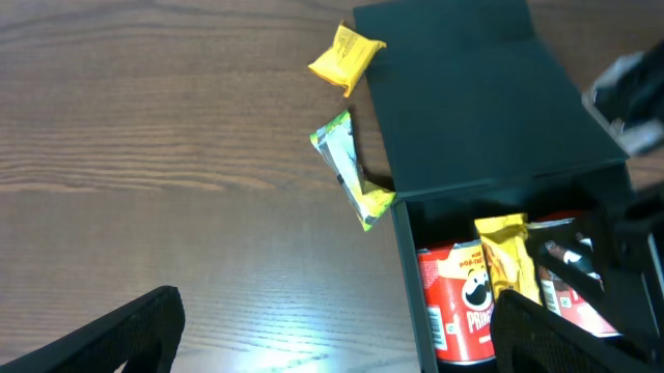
With x counting up from the image's left edge, would assigning the yellow packet at (339, 66)'s x to the red can at (452, 265) by mistake give an x that is too small or too large? Too small.
Suppose the yellow packet at (339, 66) leans over sideways onto the red can at (452, 265). Which side of the yellow packet at (339, 66) should be propped, left or right, camera's view? Right.
